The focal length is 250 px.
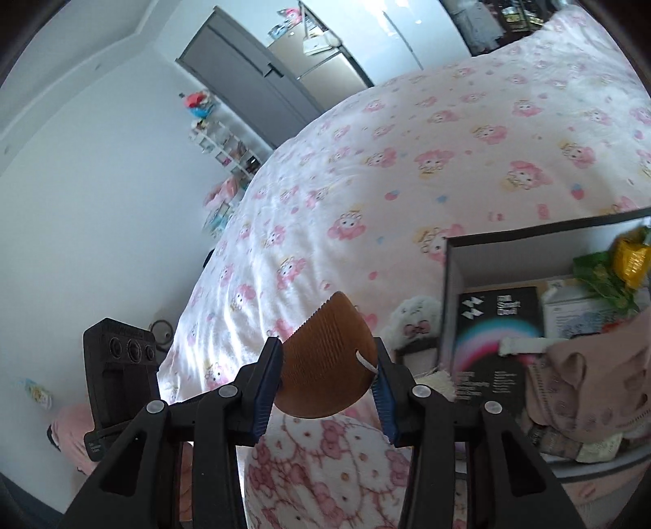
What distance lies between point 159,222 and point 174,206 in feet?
0.676

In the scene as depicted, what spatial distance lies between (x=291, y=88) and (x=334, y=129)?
5.651ft

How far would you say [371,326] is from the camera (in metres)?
0.361

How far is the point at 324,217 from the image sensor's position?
1.847ft

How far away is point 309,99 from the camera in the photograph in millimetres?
2011

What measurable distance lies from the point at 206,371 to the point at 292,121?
8.522ft

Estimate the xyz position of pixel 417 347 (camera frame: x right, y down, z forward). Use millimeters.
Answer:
(122, 88, 297)

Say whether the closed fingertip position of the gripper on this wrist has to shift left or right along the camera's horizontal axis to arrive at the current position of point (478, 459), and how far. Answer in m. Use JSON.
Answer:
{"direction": "right", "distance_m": 0.045}

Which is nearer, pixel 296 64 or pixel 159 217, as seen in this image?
pixel 296 64

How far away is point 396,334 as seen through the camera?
0.301 metres

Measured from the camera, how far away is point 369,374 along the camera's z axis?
0.100 metres

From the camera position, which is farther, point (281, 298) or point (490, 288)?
point (281, 298)

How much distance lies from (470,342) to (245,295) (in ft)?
1.646

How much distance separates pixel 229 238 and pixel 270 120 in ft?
7.030

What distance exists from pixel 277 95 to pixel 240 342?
2516mm

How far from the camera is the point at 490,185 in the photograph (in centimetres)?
33.1

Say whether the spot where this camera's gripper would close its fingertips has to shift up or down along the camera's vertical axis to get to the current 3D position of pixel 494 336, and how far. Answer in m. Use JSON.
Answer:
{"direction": "down", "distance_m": 0.025}

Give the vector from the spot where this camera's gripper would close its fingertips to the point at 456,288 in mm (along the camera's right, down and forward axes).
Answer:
(152, -25, 128)

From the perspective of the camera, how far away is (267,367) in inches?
3.66

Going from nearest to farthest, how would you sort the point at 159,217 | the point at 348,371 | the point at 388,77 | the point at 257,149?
1. the point at 348,371
2. the point at 388,77
3. the point at 159,217
4. the point at 257,149

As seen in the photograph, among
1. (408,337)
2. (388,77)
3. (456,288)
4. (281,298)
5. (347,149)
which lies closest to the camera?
(456,288)

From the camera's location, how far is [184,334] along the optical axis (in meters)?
0.719

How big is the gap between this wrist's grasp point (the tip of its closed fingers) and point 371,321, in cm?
24.8

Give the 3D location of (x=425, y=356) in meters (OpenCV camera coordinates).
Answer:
(0.132, 0.099, 0.291)

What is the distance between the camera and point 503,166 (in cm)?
32.7

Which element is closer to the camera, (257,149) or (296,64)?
(296,64)

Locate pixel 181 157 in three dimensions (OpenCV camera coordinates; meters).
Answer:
(-1.327, -1.144, 1.904)
